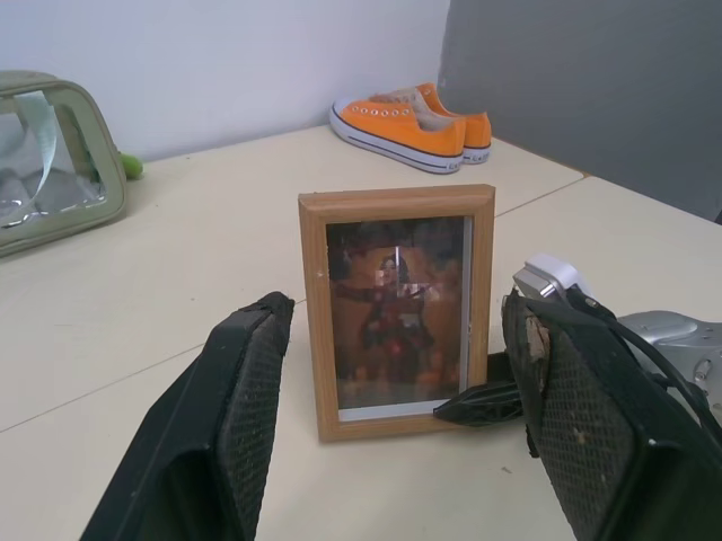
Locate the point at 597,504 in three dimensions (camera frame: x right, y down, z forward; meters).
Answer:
(0.035, 0.035, 0.066)

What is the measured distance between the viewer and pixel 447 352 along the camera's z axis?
0.27m

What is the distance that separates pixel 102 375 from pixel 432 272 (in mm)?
255

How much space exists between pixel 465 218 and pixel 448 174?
41.7cm

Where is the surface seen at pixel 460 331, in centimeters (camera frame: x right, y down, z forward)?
(6.0, 3.6, 27.0)

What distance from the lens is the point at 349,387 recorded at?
0.901 ft

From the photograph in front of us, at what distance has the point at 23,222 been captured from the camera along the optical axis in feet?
1.44

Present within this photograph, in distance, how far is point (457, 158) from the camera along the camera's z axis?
63.7cm

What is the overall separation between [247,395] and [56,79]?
1.629ft

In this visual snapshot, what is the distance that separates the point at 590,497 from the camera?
67 millimetres

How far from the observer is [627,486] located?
0.06m

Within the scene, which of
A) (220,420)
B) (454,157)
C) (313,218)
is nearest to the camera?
(220,420)

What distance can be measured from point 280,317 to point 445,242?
0.561 ft

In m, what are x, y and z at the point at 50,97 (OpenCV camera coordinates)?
(-0.307, -0.173, 0.430)

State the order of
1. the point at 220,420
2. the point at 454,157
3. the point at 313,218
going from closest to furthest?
1. the point at 220,420
2. the point at 313,218
3. the point at 454,157

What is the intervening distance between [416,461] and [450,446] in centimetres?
2.5

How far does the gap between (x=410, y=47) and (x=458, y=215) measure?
27.36 inches

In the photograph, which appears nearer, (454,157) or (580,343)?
(580,343)

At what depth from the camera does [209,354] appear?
7.2 centimetres

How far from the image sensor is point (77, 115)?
44.7 cm

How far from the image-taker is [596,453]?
6.6 cm

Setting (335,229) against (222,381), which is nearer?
(222,381)
